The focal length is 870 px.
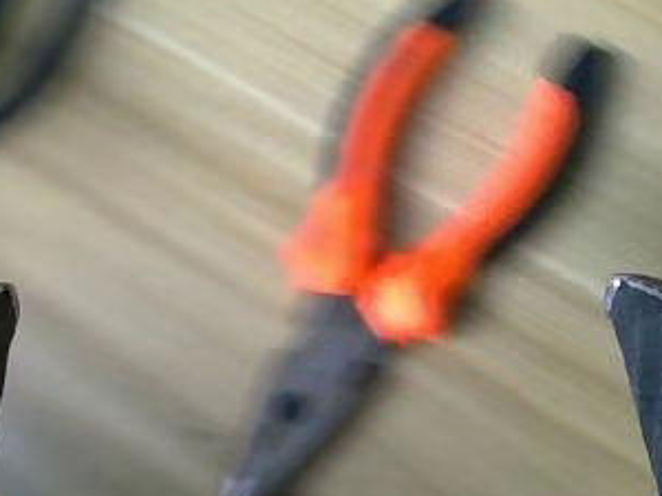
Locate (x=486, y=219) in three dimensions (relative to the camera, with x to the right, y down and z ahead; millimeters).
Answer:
(37, -7, 220)

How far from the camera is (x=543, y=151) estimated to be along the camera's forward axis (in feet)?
0.731

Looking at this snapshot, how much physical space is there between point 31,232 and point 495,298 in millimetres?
129

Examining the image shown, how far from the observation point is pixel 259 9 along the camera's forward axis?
0.250 metres

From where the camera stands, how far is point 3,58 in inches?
10.16

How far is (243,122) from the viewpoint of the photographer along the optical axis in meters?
0.243

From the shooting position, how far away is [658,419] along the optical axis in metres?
0.097

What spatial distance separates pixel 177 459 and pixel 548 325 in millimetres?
100

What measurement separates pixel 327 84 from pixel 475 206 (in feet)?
0.173

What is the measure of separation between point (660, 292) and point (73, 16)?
0.692 ft

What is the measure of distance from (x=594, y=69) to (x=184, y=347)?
0.421ft

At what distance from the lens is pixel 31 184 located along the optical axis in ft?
0.813

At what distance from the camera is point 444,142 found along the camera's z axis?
0.234 meters

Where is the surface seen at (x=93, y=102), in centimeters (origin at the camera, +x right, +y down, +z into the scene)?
(-7.0, -4.3, 25.1)

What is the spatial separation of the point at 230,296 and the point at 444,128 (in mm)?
72

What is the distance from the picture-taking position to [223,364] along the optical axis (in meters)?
0.229

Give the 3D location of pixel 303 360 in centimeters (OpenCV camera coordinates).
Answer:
(-0.7, 2.7, 21.5)

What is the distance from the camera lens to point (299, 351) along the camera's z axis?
215 mm
